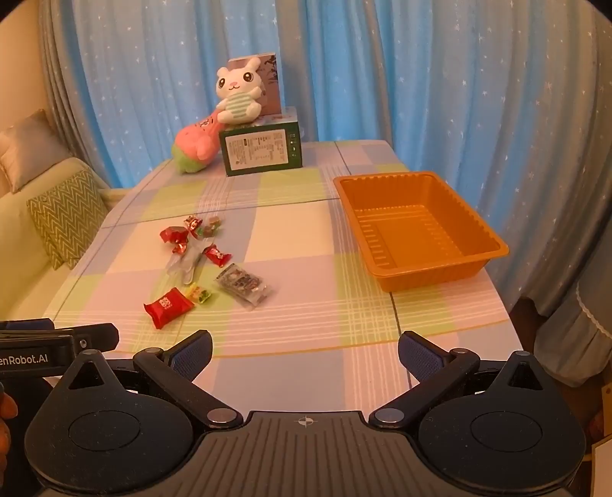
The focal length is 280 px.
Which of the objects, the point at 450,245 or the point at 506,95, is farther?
the point at 506,95

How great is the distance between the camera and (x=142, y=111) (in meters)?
1.052

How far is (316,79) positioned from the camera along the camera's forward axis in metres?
0.823

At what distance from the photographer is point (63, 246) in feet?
3.327

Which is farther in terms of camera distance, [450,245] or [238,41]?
[238,41]

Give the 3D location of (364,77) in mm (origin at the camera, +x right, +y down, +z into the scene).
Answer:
(200, -623, 795)

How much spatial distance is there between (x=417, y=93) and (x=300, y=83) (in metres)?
0.398

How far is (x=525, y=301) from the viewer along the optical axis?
120.0 cm

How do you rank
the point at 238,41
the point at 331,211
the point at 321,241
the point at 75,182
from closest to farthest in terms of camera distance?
the point at 321,241 < the point at 331,211 < the point at 238,41 < the point at 75,182

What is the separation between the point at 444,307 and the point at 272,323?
0.766 ft

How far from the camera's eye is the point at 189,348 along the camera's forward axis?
0.334ft

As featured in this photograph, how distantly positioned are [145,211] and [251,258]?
14.85 inches

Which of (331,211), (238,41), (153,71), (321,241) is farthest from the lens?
(153,71)

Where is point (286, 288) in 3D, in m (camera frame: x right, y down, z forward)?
(-0.026, 0.034, 0.415)

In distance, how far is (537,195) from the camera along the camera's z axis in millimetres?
823

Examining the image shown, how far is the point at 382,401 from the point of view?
10.81 inches

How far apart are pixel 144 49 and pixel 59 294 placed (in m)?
1.079

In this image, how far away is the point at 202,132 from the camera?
0.737m

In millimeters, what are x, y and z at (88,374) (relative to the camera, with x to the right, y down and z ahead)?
(-68, 34, 67)

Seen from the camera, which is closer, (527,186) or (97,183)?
(527,186)

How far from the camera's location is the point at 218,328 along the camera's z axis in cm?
36.8

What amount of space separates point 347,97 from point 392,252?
28.61 inches

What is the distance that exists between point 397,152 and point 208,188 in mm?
678
